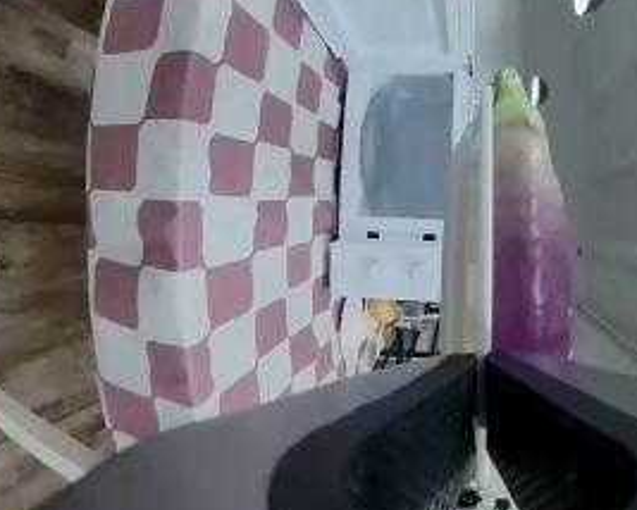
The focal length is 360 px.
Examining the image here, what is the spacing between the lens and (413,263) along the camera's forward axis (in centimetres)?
60.4

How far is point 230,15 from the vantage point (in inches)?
13.77

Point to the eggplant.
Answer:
(530, 232)

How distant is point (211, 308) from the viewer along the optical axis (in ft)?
1.316

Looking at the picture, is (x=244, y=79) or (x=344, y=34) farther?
(x=344, y=34)

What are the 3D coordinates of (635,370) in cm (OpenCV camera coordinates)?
(301.7, 140.2, 272.9)

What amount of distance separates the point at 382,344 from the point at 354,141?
26.36 inches

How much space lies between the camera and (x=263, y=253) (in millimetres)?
492

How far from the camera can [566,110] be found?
4027 millimetres

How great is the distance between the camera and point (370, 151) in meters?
0.698

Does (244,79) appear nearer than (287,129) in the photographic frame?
Yes

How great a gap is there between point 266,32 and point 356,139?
11.24 inches

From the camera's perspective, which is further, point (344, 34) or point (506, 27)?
point (506, 27)

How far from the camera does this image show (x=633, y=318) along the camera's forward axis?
2.836m

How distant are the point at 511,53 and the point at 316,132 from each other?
17.416ft

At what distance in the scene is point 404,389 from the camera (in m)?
0.092

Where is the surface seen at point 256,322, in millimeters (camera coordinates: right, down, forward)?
(-78, 85, 486)

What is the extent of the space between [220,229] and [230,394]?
0.182m
